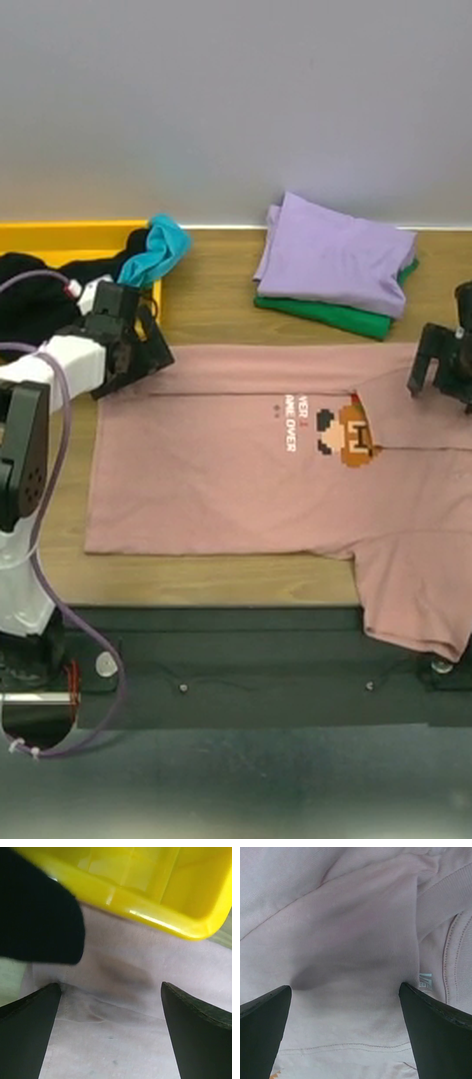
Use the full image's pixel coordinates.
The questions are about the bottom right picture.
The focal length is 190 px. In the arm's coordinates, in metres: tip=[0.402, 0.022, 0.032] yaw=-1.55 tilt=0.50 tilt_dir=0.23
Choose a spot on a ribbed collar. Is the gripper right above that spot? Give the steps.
Ribbed collar: pixel (467, 943)
Going straight down, the gripper lands at: (346, 984)
Error right in the picture ≈ 0.084 m
Error up in the picture ≈ 0.037 m
Picture right, in the arm's axes = (cos(yaw), sin(yaw)) = (cos(-1.55), sin(-1.55)) = (0.021, -1.000)
Picture up, in the arm's axes = (-sin(yaw), cos(yaw)) = (1.000, 0.021)
Move = error right × picture right + error up × picture up = 0.084 × (0.021, -1.000) + 0.037 × (1.000, 0.021) = (0.039, -0.083) m
New position = tip + move = (0.402, 0.022) + (0.039, -0.083) = (0.441, -0.061) m
Distance to move = √(0.039² + (-0.083)²) = 0.092 m
Lined up (within 0.02 m)? 0.092 ≥ 0.02, so no
